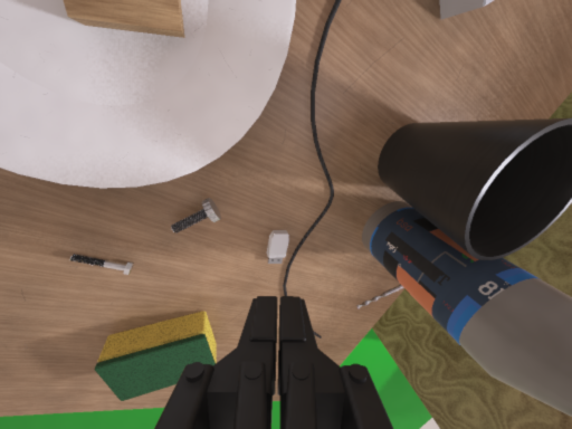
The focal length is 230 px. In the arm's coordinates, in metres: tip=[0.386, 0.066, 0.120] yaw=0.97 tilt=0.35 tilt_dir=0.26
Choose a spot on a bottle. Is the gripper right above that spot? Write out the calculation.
Bottle: at (480, 303)
Where the gripper would land: (244, 205)
Gap right in the picture ~ 0.131 m
Gap up in the picture ~ -0.025 m
Picture right, in the arm's axes = (cos(yaw), sin(yaw)) = (cos(0.97), sin(0.97)) = (0.565, 0.825)
Picture up, in the arm's axes = (-sin(yaw), cos(yaw)) = (-0.825, 0.565)
Move = gap right * picture right + gap up * picture up = 0.131 * (0.565, 0.825) + (-0.025) * (-0.825, 0.565) = (0.095, 0.094) m
Target = tip + move = (0.386, 0.066) + (0.095, 0.094) = (0.481, 0.160) m
Length of the move = sqrt(0.095**2 + 0.094**2) = 0.134 m
Lined up (within 0.02 m)? 0.134 >= 0.02, so no
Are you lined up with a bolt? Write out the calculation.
Bolt: at (199, 216)
Where the gripper would land: (244, 205)
Gap right in the picture ~ -0.036 m
Gap up in the picture ~ 0.001 m
Picture right, in the arm's axes = (cos(yaw), sin(yaw)) = (cos(0.97), sin(0.97)) = (0.565, 0.825)
Picture up, in the arm's axes = (-sin(yaw), cos(yaw)) = (-0.825, 0.565)
Move = gap right * picture right + gap up * picture up = -0.036 * (0.565, 0.825) + 0.001 * (-0.825, 0.565) = (-0.021, -0.029) m
Target = tip + move = (0.386, 0.066) + (-0.021, -0.029) = (0.365, 0.037) m
Length of the move = sqrt((-0.021)**2 + (-0.029)**2) = 0.036 m
Lined up (within 0.02 m)? 0.036 >= 0.02, so no
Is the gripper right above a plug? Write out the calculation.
Plug: at (277, 246)
Where the gripper would land: (244, 205)
Gap right in the picture ~ 0.028 m
Gap up in the picture ~ -0.040 m
Picture right, in the arm's axes = (cos(yaw), sin(yaw)) = (cos(0.97), sin(0.97)) = (0.565, 0.825)
Picture up, in the arm's axes = (-sin(yaw), cos(yaw)) = (-0.825, 0.565)
Move = gap right * picture right + gap up * picture up = 0.028 * (0.565, 0.825) + (-0.040) * (-0.825, 0.565) = (0.049, 0.001) m
Target = tip + move = (0.386, 0.066) + (0.049, 0.001) = (0.435, 0.067) m
Length of the move = sqrt(0.049**2 + 0.001**2) = 0.049 m
Lined up (within 0.02 m)? 0.049 >= 0.02, so no
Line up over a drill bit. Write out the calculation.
Drill bit: at (382, 295)
Where the gripper would land: (244, 205)
Gap right in the picture ~ 0.177 m
Gap up in the picture ~ -0.150 m
Picture right, in the arm's axes = (cos(yaw), sin(yaw)) = (cos(0.97), sin(0.97)) = (0.565, 0.825)
Picture up, in the arm's axes = (-sin(yaw), cos(yaw)) = (-0.825, 0.565)
Move = gap right * picture right + gap up * picture up = 0.177 * (0.565, 0.825) + (-0.150) * (-0.825, 0.565) = (0.224, 0.061) m
Target = tip + move = (0.386, 0.066) + (0.224, 0.061) = (0.610, 0.127) m
Length of the move = sqrt(0.224**2 + 0.061**2) = 0.232 m
Lined up before the move (within 0.02 m)? 0.232 >= 0.02, so no
